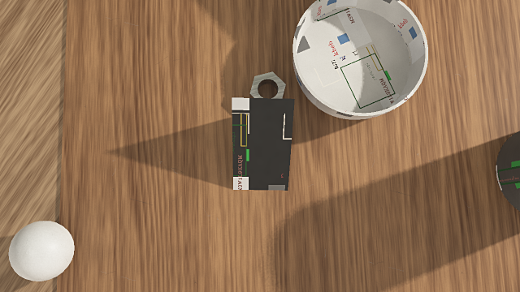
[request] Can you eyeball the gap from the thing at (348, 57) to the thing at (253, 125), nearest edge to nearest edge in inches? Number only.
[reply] 0.7
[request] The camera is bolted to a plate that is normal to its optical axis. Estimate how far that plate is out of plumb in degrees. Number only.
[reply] 81
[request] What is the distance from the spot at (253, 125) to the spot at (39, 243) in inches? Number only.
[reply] 6.6
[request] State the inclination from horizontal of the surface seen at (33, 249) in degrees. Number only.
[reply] 11
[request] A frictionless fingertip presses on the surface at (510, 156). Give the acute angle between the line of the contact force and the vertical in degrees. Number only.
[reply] 90
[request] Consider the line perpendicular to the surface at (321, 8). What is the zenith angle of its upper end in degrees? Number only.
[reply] 83
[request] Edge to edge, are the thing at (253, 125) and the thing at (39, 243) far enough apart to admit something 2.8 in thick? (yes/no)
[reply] Yes
